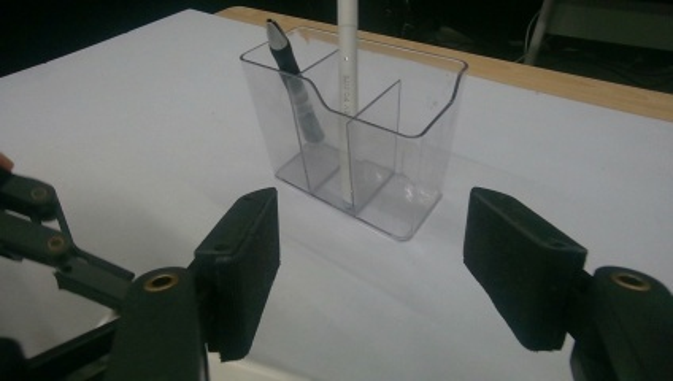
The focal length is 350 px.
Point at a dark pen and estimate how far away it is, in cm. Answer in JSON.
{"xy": [278, 43], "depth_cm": 18.0}
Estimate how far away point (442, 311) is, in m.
0.194
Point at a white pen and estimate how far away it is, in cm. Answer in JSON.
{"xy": [349, 50], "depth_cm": 21.7}
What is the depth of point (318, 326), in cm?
19.3
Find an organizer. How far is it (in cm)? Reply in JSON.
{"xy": [365, 161], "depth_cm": 20.1}
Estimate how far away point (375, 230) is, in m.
0.239
